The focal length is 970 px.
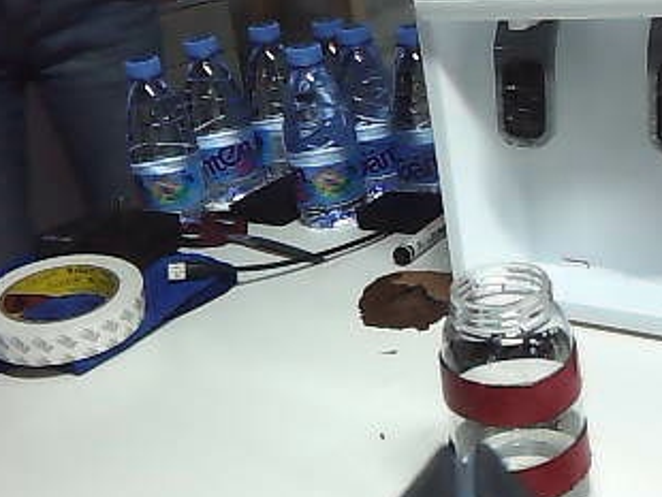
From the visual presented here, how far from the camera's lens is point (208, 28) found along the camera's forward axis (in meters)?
2.439

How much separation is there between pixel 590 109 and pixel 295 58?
333 mm

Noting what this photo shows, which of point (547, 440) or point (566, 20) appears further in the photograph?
point (566, 20)

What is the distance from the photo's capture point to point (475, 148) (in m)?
0.658

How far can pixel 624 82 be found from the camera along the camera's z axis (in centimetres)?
58.2

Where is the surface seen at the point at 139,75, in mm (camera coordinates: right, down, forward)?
(-176, -161, 924)

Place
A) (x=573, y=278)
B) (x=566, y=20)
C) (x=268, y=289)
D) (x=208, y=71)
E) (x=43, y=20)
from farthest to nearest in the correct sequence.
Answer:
(x=43, y=20) → (x=208, y=71) → (x=268, y=289) → (x=573, y=278) → (x=566, y=20)

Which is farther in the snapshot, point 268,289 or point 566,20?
point 268,289

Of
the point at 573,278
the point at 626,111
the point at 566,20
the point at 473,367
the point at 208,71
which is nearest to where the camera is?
the point at 473,367

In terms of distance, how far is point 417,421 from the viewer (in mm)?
573

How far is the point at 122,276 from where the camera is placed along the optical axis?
0.755 metres

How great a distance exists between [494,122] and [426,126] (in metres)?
0.250

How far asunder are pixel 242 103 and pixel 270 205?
0.413ft

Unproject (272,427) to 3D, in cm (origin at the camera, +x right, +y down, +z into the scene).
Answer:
(-3.5, 10.8, 60.0)

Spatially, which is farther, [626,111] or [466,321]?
[626,111]

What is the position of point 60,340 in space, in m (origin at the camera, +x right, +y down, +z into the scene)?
(-0.183, 0.062, 0.697)

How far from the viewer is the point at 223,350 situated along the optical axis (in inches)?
27.89

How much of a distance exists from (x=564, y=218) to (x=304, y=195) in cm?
29.9

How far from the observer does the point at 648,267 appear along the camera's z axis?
2.120 feet

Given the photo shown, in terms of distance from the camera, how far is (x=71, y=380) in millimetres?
707

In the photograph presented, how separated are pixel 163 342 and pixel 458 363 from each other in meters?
0.365

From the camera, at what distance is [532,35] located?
579 millimetres

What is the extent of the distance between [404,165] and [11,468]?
17.78 inches
